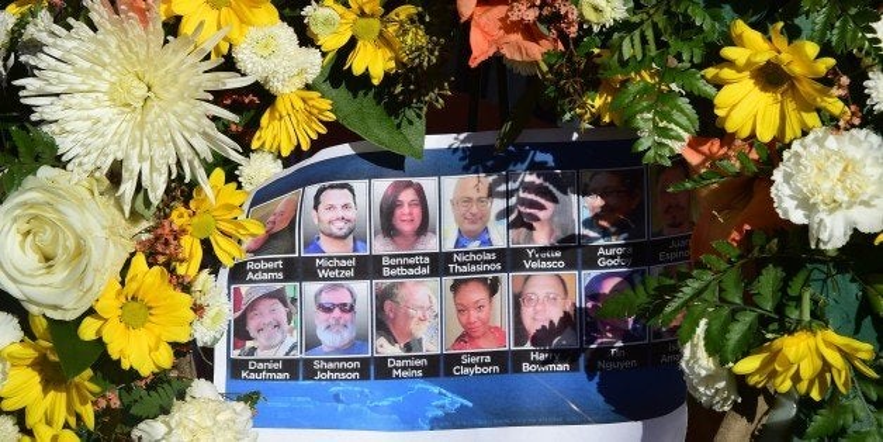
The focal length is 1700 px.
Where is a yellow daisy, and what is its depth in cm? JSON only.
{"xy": [771, 86], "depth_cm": 88.8}
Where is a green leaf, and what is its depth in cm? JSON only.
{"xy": [370, 113], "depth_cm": 96.0}
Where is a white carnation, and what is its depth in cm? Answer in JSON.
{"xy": [707, 375], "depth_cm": 91.0}
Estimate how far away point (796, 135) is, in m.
0.884
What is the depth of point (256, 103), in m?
0.959
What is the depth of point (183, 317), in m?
0.923
